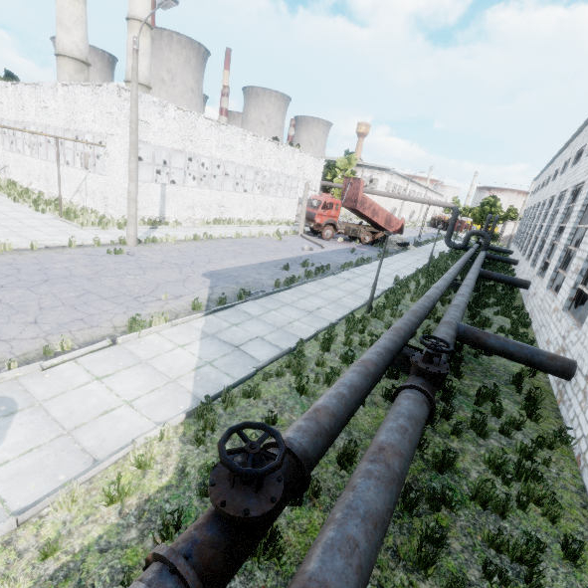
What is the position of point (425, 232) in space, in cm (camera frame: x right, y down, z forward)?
(2501, -1178, 6001)

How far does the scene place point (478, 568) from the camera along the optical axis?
4.30 m

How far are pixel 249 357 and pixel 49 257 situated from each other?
9.99 meters

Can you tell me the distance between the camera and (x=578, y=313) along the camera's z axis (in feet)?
37.9

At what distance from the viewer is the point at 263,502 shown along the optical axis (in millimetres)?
3038

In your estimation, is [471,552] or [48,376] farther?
[48,376]

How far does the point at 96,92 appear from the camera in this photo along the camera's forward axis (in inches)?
754

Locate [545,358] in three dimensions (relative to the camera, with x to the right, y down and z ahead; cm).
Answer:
(679, 174, 855)

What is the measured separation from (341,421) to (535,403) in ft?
20.3

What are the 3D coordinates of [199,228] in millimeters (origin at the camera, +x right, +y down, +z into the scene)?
(-7087, -4950, 23875)

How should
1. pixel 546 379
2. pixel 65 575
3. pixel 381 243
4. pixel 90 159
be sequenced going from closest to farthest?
pixel 65 575
pixel 546 379
pixel 90 159
pixel 381 243

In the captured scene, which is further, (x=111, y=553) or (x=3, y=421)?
(x=3, y=421)

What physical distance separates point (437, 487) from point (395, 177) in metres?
65.0

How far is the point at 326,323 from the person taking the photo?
1111 cm

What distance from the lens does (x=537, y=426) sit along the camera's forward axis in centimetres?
755

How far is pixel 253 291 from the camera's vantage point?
12880 mm

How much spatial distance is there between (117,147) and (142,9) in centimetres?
2782

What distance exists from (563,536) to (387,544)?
116 inches

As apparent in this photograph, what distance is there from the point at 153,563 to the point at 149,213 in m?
23.0

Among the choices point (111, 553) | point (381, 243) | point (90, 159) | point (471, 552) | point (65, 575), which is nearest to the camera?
point (65, 575)

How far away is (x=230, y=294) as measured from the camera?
1210 cm

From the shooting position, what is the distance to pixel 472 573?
13.9 ft
